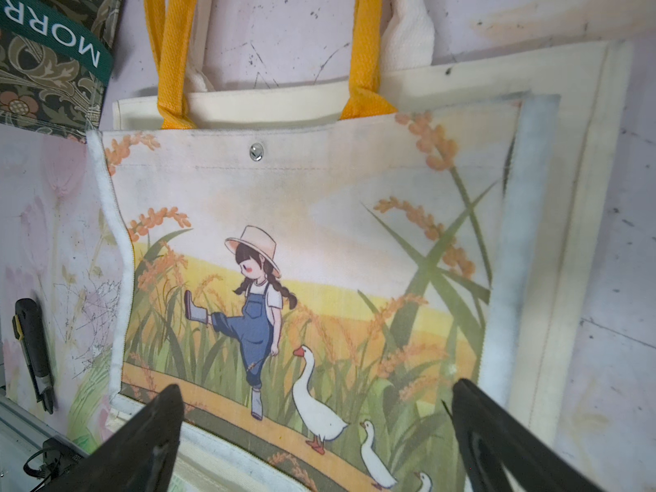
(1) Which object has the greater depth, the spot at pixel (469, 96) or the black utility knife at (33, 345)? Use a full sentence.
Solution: Seen from the camera, of the spot at pixel (469, 96) and the black utility knife at (33, 345) the further one is the black utility knife at (33, 345).
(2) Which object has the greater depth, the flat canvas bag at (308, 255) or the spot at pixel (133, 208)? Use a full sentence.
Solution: Seen from the camera, of the flat canvas bag at (308, 255) and the spot at pixel (133, 208) the further one is the spot at pixel (133, 208).
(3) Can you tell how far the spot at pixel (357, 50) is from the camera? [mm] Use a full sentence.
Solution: The distance from the camera to the spot at pixel (357, 50) is 146 mm.
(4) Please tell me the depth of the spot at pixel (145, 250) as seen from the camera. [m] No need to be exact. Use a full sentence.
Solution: The camera is separated from the spot at pixel (145, 250) by 0.25 m.
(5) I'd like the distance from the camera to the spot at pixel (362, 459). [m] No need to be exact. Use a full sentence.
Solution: The spot at pixel (362, 459) appears at a camera distance of 0.18 m.
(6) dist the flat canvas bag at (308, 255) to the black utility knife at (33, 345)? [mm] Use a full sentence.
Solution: Between the flat canvas bag at (308, 255) and the black utility knife at (33, 345), the distance is 457 mm.
